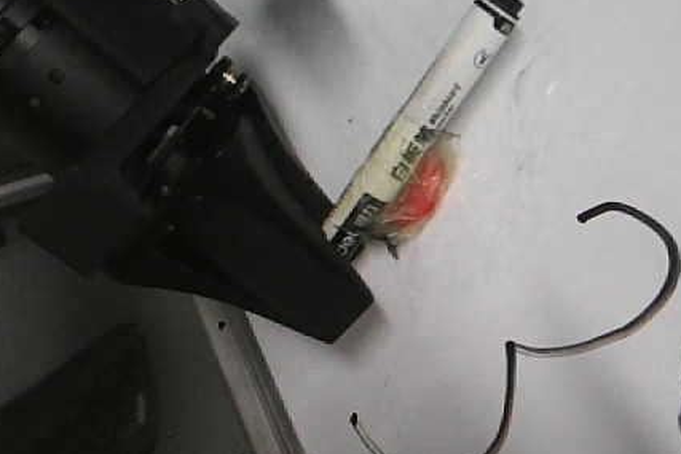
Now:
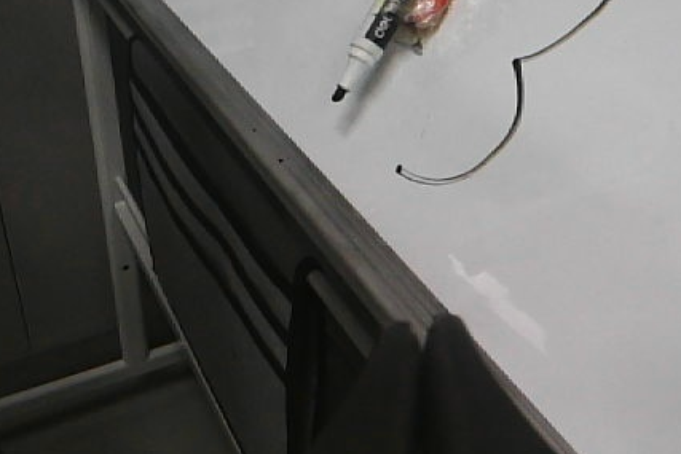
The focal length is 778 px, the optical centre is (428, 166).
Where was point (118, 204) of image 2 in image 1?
hidden
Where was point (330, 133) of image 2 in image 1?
hidden
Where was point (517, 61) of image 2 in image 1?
[512, 346]
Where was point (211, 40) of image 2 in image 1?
hidden
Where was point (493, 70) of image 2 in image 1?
[481, 341]
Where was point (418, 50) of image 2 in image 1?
[394, 253]
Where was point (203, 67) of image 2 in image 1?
hidden
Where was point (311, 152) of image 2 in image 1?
[258, 330]
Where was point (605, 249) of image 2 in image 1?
out of view
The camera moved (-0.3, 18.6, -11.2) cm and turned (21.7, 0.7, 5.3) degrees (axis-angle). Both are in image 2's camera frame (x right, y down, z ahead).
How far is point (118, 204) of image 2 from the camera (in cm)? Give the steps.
In image 1: hidden, so can't triangulate
Depth ≈ 107.8 cm
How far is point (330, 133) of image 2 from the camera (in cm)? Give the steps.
In image 1: hidden, so can't triangulate
Depth ≈ 37.0 cm
